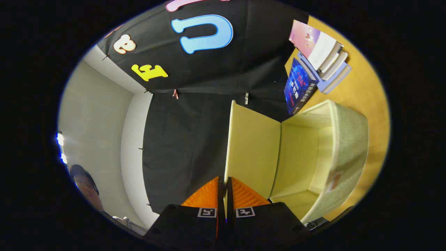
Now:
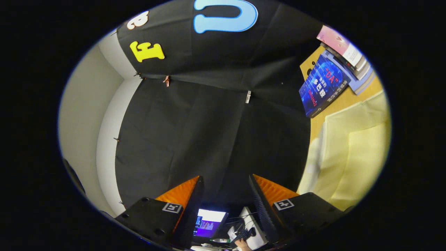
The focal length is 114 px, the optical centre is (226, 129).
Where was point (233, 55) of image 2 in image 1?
[225, 66]
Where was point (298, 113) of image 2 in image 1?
hidden
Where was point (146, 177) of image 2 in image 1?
[172, 177]
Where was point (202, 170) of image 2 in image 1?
[218, 164]
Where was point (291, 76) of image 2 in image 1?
[280, 74]
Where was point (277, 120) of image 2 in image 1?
[275, 115]
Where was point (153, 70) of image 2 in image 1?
[161, 86]
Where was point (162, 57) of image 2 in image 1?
[166, 75]
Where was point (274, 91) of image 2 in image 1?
[268, 90]
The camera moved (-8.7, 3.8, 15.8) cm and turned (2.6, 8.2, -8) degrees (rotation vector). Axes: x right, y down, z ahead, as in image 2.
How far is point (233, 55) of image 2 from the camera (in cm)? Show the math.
Match in image 1: (225, 66)
Lens distortion: too large to triangulate
Depth by eye ≈ 55.9 cm
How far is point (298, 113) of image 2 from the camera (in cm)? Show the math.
Match in image 1: hidden, so can't triangulate
Depth by eye ≈ 73.9 cm
